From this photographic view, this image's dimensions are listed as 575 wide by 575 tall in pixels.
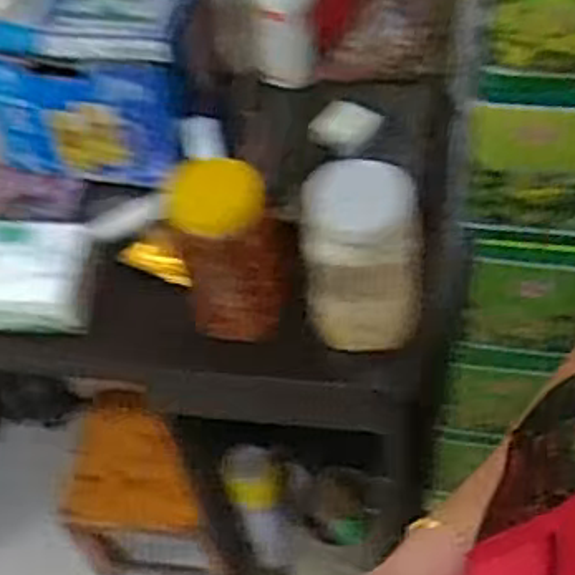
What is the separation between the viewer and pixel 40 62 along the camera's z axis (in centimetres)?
87.3

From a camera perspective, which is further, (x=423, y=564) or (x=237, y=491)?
(x=237, y=491)

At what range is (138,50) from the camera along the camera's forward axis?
33.78 inches

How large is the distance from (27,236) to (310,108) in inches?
11.69

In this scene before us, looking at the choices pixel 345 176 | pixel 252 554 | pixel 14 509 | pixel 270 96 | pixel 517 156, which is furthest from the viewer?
pixel 14 509

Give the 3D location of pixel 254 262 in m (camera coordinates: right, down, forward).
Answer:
(-0.027, -0.020, 0.762)

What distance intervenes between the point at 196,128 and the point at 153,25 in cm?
11.2

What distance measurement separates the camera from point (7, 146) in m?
0.960

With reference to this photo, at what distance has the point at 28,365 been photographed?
2.904 ft

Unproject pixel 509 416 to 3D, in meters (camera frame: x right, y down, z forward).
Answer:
(0.259, 0.151, 1.093)

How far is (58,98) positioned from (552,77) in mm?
450

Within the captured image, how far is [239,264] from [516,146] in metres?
0.255

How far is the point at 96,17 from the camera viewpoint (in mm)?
862

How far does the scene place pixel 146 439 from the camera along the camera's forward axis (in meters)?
1.299

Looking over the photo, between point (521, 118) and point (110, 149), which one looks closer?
point (521, 118)

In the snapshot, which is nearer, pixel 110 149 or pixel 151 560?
pixel 110 149

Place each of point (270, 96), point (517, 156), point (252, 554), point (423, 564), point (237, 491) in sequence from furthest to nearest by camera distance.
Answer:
point (252, 554) → point (237, 491) → point (270, 96) → point (517, 156) → point (423, 564)

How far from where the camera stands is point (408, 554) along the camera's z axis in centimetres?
40.2

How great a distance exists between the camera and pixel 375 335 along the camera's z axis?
789 mm

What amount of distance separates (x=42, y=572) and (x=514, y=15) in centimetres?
116.0

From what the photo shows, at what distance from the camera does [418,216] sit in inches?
28.37

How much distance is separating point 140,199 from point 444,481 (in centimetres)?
57.8

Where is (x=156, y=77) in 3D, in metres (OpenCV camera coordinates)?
(-0.118, -0.189, 0.865)
